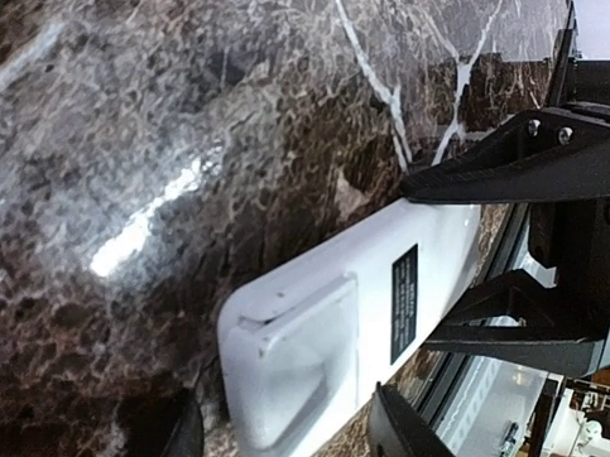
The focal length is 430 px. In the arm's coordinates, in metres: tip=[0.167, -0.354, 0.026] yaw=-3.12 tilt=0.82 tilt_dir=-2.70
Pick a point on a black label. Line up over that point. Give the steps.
Black label: pixel (406, 267)
Where the gripper would land: (286, 406)
Error right in the image ≈ 0.048 m
Error up in the image ≈ 0.023 m
Image right, in the arm's axes = (cos(yaw), sin(yaw)) = (cos(-3.12), sin(-3.12)) = (-1.000, -0.022)
Image up, in the arm's axes = (-sin(yaw), cos(yaw)) = (0.022, -1.000)
Move = error right × image right + error up × image up = 0.048 × (-1.000, -0.022) + 0.023 × (0.022, -1.000) = (-0.047, -0.024) m
Target = tip + move = (0.167, -0.354) + (-0.047, -0.024) = (0.120, -0.378) m
Length of the move = √((-0.047)² + (-0.024)²) = 0.053 m
Already lined up (within 0.02 m)? 0.053 ≥ 0.02, so no
